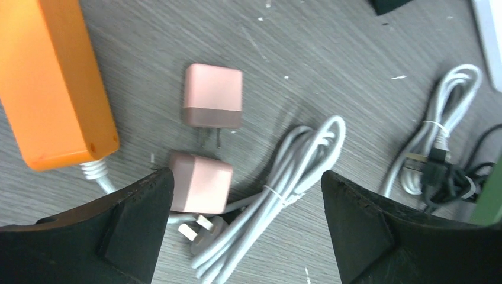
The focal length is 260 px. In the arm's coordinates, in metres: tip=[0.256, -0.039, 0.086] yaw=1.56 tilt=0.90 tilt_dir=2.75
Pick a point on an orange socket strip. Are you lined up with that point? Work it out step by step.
Orange socket strip: pixel (56, 83)
Spot straight below the gripper: (219, 163)
Error right in the image ≈ -0.093 m
Error up in the image ≈ 0.047 m
Image right, in the arm's axes = (cos(yaw), sin(yaw)) = (cos(1.56), sin(1.56)) = (0.011, 1.000)
Image up, in the arm's axes = (-sin(yaw), cos(yaw)) = (-1.000, 0.011)
Move = error right × image right + error up × image up = -0.093 × (0.011, 1.000) + 0.047 × (-1.000, 0.011) = (-0.048, -0.092) m
Target = tip + move = (0.256, -0.039) + (-0.048, -0.092) = (0.208, -0.131) m
Distance to move = √((-0.048)² + (-0.092)²) = 0.104 m
Lined up (within 0.02 m)? 0.104 ≥ 0.02, so no
